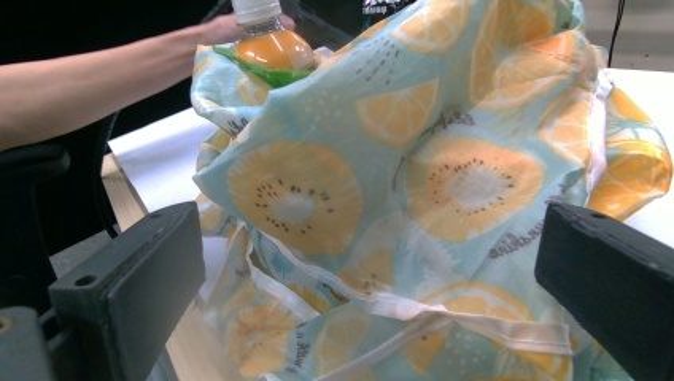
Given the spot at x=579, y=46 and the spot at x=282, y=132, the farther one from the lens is the spot at x=579, y=46.
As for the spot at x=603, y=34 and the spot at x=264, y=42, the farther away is the spot at x=603, y=34.
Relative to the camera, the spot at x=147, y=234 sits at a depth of 2.8 in.
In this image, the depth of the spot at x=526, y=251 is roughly 4.2 in.
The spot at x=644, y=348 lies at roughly 2.4 in from the camera.
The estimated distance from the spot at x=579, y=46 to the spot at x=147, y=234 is 6.3 in.
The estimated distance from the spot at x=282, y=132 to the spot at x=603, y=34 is 60.6 in.
